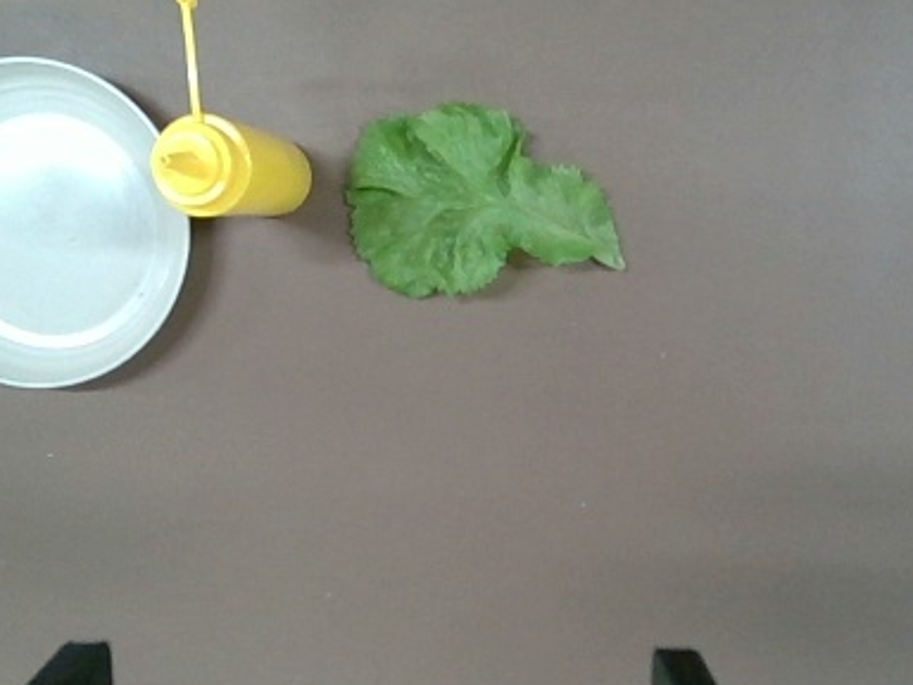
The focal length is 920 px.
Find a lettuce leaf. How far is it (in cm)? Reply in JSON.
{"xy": [448, 193], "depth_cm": 55.0}
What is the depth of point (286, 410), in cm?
58.3
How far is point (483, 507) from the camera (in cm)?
58.2
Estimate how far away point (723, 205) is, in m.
0.55
